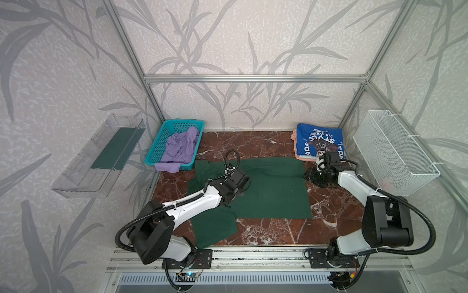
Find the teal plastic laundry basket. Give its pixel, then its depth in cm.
(156, 154), 103.9 cm
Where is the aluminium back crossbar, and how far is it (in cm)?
(349, 78), 96.9 cm
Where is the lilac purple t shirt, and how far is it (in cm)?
(180, 148), 112.2 cm
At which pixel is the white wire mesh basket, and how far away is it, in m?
(395, 170), 0.791 m
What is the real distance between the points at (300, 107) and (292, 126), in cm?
15.5
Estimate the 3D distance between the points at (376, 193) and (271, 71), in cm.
74.9
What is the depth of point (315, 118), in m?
1.222
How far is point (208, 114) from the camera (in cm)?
118.2
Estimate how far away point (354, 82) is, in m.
1.005
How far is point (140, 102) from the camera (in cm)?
97.4
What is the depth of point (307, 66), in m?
0.948
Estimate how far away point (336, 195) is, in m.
0.939
